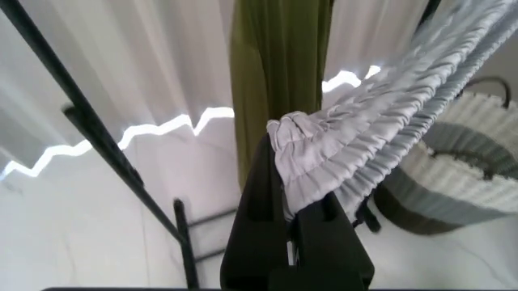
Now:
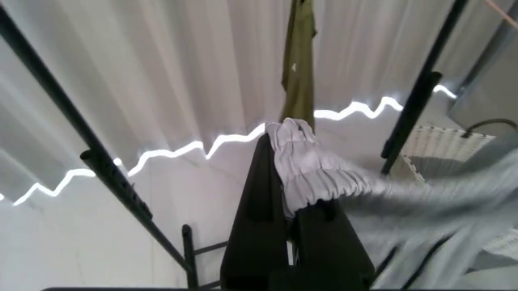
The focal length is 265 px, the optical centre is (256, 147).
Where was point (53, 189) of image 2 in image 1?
[31, 167]
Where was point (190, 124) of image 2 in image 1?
[177, 97]
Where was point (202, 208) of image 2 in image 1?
[193, 182]
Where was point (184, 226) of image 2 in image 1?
[176, 201]
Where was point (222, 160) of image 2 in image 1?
[211, 135]
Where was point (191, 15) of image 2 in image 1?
out of view
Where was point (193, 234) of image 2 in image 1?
[185, 207]
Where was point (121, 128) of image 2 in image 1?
[103, 102]
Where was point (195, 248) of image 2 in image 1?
[188, 221]
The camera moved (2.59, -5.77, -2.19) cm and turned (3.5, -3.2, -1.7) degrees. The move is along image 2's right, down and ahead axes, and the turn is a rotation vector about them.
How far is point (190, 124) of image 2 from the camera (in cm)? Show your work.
In image 1: (177, 97)
Lens distortion: small
Corrected for the turn = (177, 97) rotated by (-3.5, 3.2, 1.7) degrees = (195, 112)
Disparity in y = 112 - 124 = -12 px
Pixels from centre = 112 - 147 = -35 px
Depth = (focal length * move down - pixels from centre * move ahead) / disparity = (265 * (-5.77) - (-35) * (-2.19)) / (-12) = (-1529.05 - 76.65) / (-12) = -1605.7 / (-12) = 133.8 cm
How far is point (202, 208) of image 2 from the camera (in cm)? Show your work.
In image 1: (193, 182)
Lens distortion: small
Corrected for the turn = (193, 182) rotated by (-3.5, 3.2, 1.7) degrees = (207, 196)
Disparity in y = 196 - 208 = -12 px
Pixels from centre = 196 - 147 = 49 px
Depth = (focal length * move down - pixels from centre * move ahead) / disparity = (265 * (-5.77) - 49 * (-2.19)) / (-12) = (-1529.05 - (-107.31)) / (-12) = -1421.74 / (-12) = 118.5 cm
